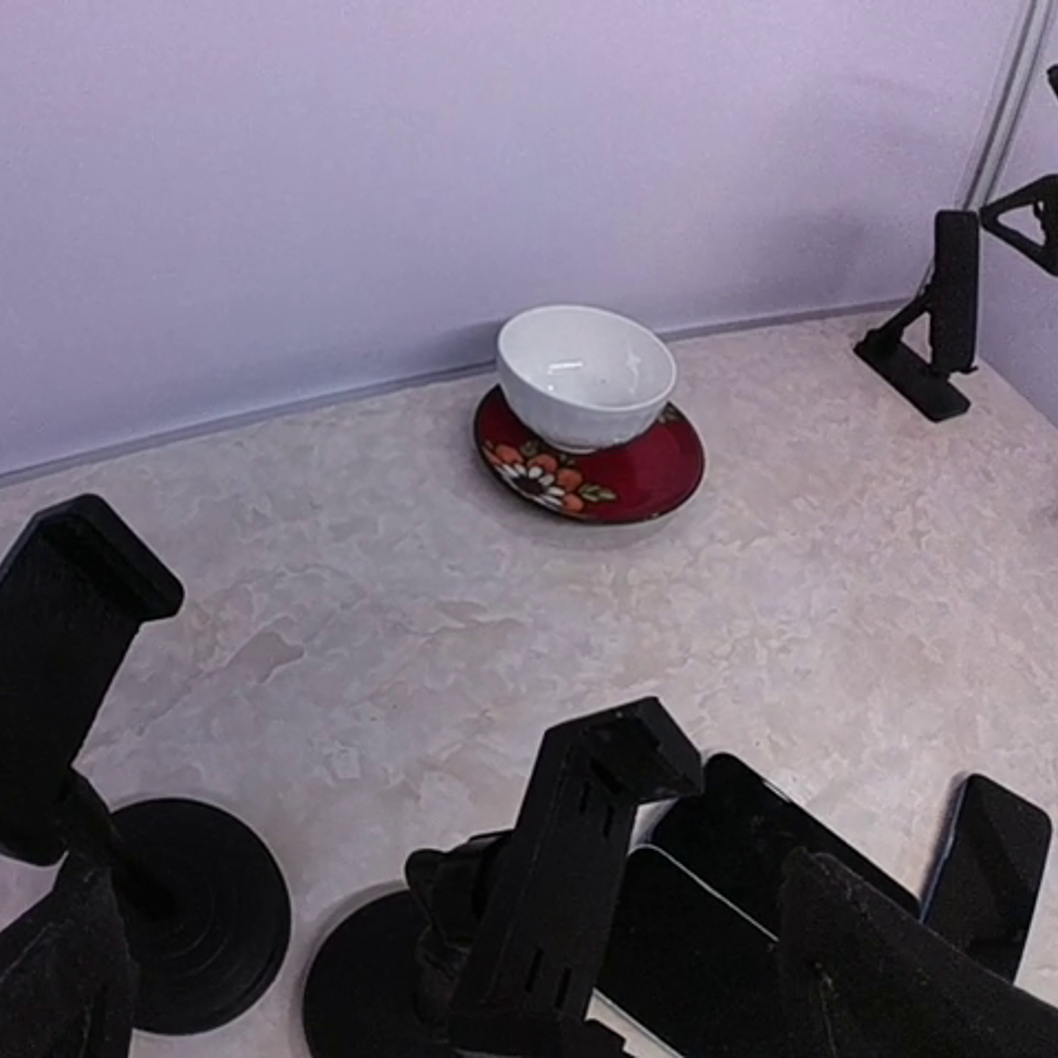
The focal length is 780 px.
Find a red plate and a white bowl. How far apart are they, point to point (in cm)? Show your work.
Red plate: pixel (640, 479), depth ≈ 50.9 cm
White bowl: pixel (585, 373), depth ≈ 53.6 cm
Difference in the image plane ≈ 8.3 cm
Depth difference = 53.6 − 50.9 = 2.7 cm
Straight-line distance = √(difference in the image plane² + depth difference²) = √(8.3² + 2.7²) = 8.7 cm
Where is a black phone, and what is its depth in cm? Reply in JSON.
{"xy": [986, 880], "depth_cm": 31.7}
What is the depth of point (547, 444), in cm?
52.6
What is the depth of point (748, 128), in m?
0.55
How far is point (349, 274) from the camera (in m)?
0.52
